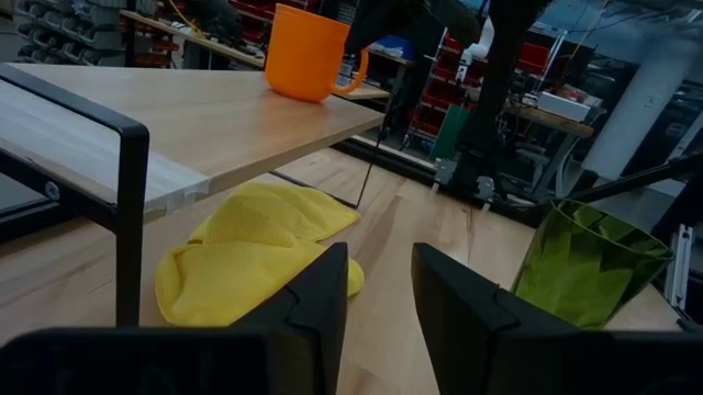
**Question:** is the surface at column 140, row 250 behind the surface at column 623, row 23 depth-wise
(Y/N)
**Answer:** N

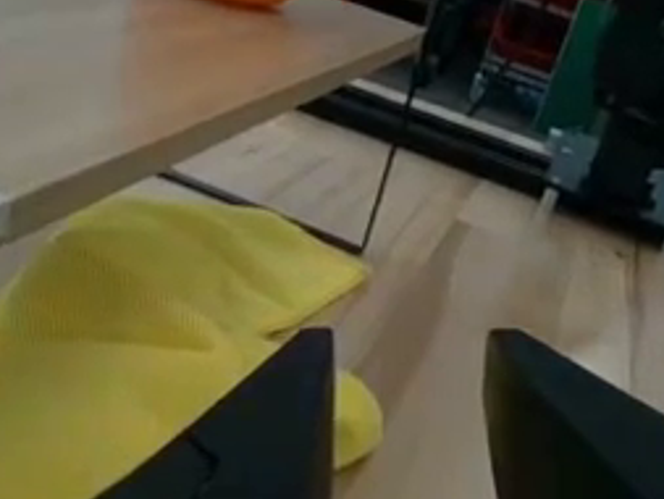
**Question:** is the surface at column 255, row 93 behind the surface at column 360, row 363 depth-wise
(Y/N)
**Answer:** N

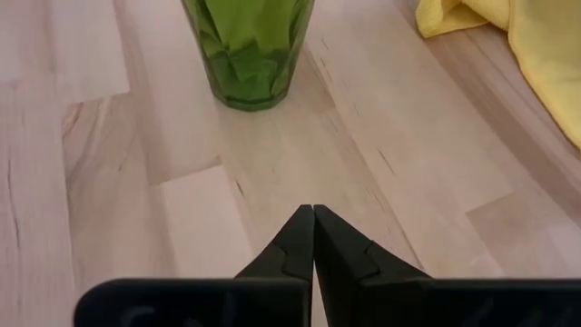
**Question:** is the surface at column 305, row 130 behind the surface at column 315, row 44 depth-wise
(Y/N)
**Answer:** N

